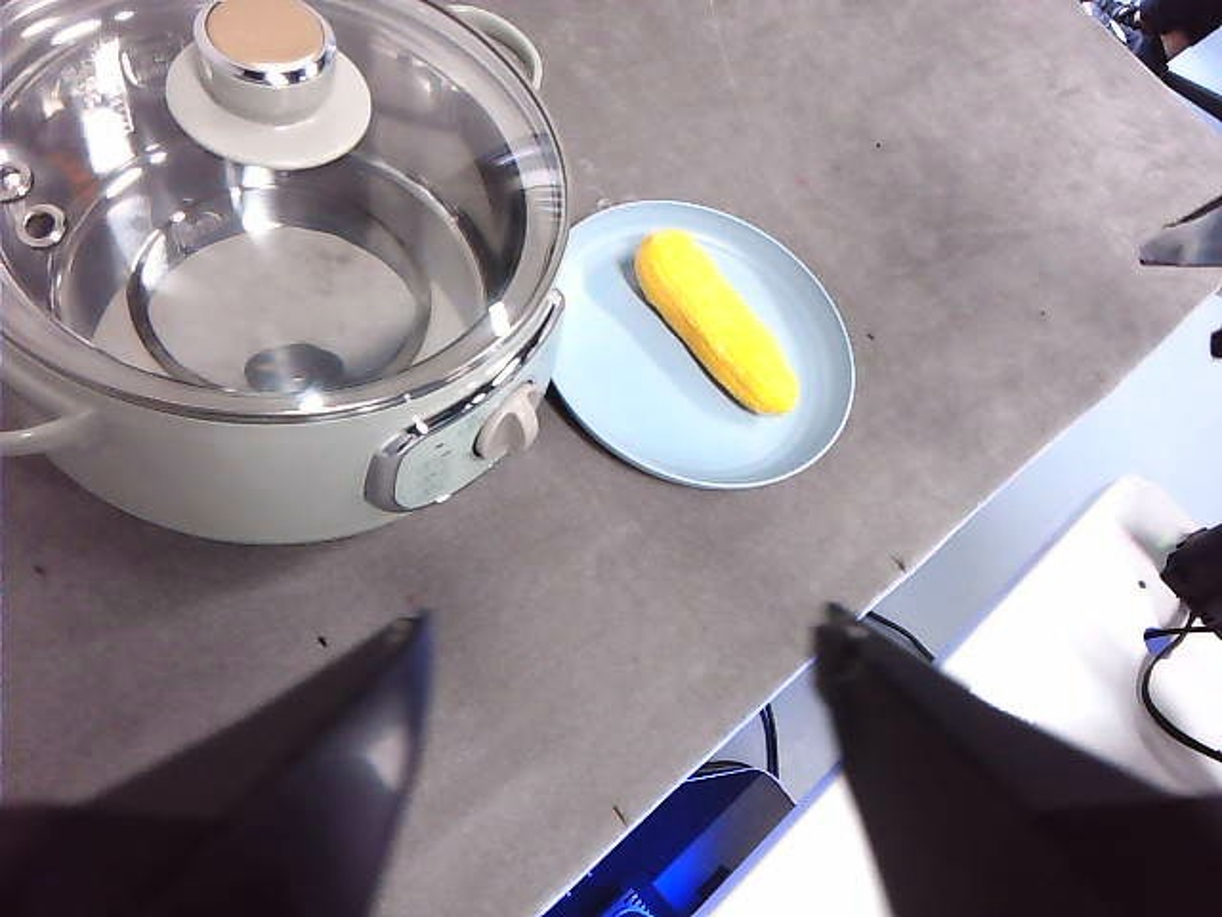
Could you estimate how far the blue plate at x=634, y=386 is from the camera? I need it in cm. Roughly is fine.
50
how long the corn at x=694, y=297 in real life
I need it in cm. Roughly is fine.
13
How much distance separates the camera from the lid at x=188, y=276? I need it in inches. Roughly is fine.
17
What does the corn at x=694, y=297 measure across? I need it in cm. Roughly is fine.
4
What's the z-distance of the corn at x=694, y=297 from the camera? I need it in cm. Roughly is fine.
51
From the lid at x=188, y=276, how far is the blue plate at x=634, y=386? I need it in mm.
238
